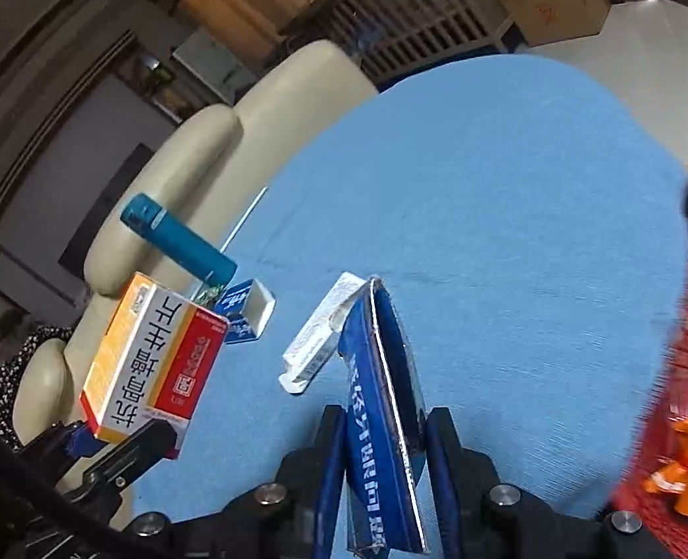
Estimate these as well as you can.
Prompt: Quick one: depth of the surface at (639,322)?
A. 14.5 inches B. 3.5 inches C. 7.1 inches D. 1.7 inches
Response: C

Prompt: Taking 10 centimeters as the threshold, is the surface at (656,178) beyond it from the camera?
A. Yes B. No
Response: A

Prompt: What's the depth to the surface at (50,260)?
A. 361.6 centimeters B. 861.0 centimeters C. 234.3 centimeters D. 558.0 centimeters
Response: A

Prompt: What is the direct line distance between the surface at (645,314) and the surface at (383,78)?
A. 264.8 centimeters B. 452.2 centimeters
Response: A

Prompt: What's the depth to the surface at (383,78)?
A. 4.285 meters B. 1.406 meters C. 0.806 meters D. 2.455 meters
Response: D

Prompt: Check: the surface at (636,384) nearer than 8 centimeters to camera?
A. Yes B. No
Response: B

